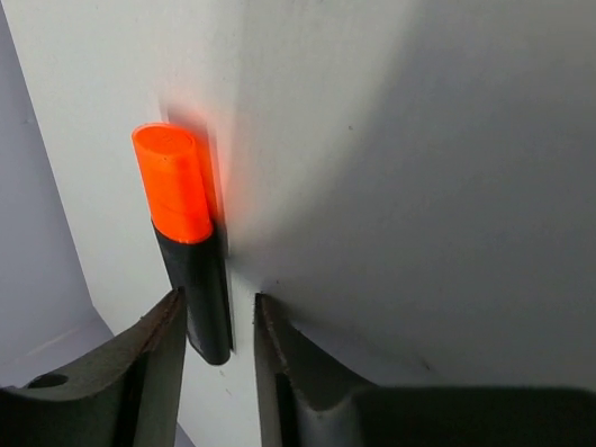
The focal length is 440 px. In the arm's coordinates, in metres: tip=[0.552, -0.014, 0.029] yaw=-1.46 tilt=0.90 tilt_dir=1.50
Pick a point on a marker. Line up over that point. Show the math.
Marker: at (189, 244)
Spot straight below the gripper: (253, 284)
Offset right in the image ≈ -0.015 m
Offset up in the image ≈ 0.018 m
Image right, in the arm's axes = (cos(yaw), sin(yaw)) = (cos(-1.46), sin(-1.46)) = (0.111, -0.994)
Image up, in the arm's axes = (-sin(yaw), cos(yaw)) = (0.994, 0.111)
Move = offset right * image right + offset up * image up = -0.015 * (0.111, -0.994) + 0.018 * (0.994, 0.111) = (0.016, 0.017) m
New position = tip + move = (0.552, -0.014) + (0.016, 0.017) = (0.568, 0.003) m
Length of the move = sqrt(0.016^2 + 0.017^2) = 0.023 m
Lined up to begin with (within 0.02 m)? 0.023 >= 0.02, so no
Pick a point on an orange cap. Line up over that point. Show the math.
Orange cap: at (164, 146)
Spot straight below the gripper: (253, 284)
Offset right in the image ≈ -0.023 m
Offset up in the image ≈ 0.051 m
Image right, in the arm's axes = (cos(yaw), sin(yaw)) = (cos(-1.46), sin(-1.46)) = (0.111, -0.994)
Image up, in the arm's axes = (-sin(yaw), cos(yaw)) = (0.994, 0.111)
Move = offset right * image right + offset up * image up = -0.023 * (0.111, -0.994) + 0.051 * (0.994, 0.111) = (0.048, 0.029) m
New position = tip + move = (0.552, -0.014) + (0.048, 0.029) = (0.600, 0.015) m
Length of the move = sqrt(0.048^2 + 0.029^2) = 0.056 m
Lined up to begin with (within 0.02 m)? 0.056 >= 0.02, so no
